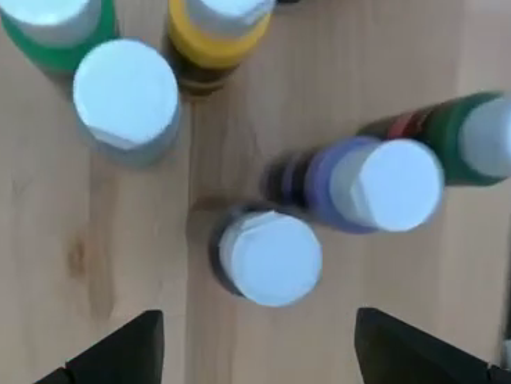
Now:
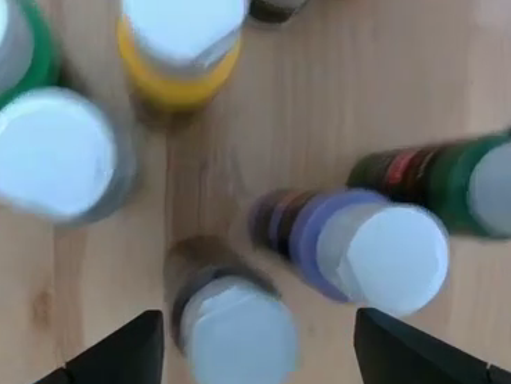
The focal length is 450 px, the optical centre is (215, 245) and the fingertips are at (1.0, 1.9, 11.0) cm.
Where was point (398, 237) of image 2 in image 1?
[399, 165]
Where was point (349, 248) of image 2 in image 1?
[360, 172]
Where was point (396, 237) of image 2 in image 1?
[398, 165]
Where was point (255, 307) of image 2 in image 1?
[287, 226]
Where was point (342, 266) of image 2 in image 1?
[354, 188]
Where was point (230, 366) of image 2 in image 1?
[267, 272]
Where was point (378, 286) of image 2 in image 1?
[383, 206]
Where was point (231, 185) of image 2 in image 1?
[248, 149]
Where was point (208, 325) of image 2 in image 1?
[249, 240]
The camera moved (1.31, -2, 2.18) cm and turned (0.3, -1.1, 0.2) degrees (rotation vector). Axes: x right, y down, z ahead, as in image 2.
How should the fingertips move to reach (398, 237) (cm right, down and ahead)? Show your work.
Match in image 1: (399, 165)
Lens distortion: small
Without the rotation = (399, 165) rotated by (-0.3, 1.1, -0.2) degrees = (409, 166)
Disparity in y = 166 − 237 = -71 px
Pixels from centre = 166 − 245 = -79 px
Depth = (focal length × move down − pixels from centre × move ahead) ÷ disparity = (450 × (-2) − (-79) × 2.18) ÷ (-71) = (-900 − (-172.22)) ÷ (-71) = -727.78 ÷ (-71) = 10.3 cm
Right of the camera = (x − centre x) × depth ÷ focal length = (398 − 215) × 10.3 ÷ 450 = 4.2 cm
Down from the camera = (y − centre y) × depth ÷ focal length = (237 − 245) × 10.3 ÷ 450 = -0.2 cm
From the fingertips = (right, down, depth) − fingertips = (4.2, -0.2, 10.3) − (1.0, 1.9, 11.0) = (3.2, -2.1, -0.7) cm
Between the fingers? no
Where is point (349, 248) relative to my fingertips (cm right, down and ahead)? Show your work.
Match in image 1: (360, 172)
Lens distortion: small
Without the rotation = (360, 172) rotated by (-0.3, 1.1, -0.2) degrees = (369, 173)
Disparity in y = 173 − 248 = -75 px
Pixels from centre = 173 − 245 = -72 px
Depth = (focal length × move down − pixels from centre × move ahead) ÷ disparity = (450 × (-2) − (-72) × 2.18) ÷ (-75) = (-900 − (-156.96)) ÷ (-75) = -743.04 ÷ (-75) = 9.9 cm
Right of the camera = (x − centre x) × depth ÷ focal length = (349 − 215) × 9.9 ÷ 450 = 2.9 cm
Down from the camera = (y − centre y) × depth ÷ focal length = (248 − 245) × 9.9 ÷ 450 = 0.1 cm
From the fingertips = (right, down, depth) − fingertips = (2.9, 0.1, 9.9) − (1.0, 1.9, 11.0) = (1.9, -1.8, -1.1) cm
Between the fingers? no
